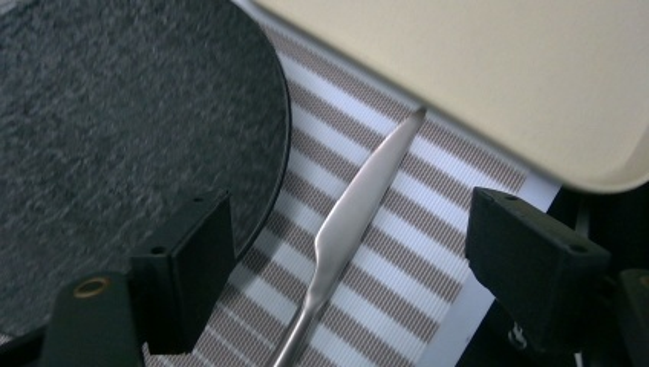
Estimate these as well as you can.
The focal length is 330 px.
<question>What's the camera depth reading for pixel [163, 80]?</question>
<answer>20.7 cm.</answer>
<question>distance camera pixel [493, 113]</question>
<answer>18.5 cm.</answer>
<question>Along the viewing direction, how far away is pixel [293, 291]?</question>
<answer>17.7 cm.</answer>
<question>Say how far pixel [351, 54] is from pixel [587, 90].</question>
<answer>13.4 cm.</answer>
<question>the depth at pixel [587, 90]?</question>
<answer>18.4 cm.</answer>
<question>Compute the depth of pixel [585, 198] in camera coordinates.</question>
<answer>17.0 cm.</answer>
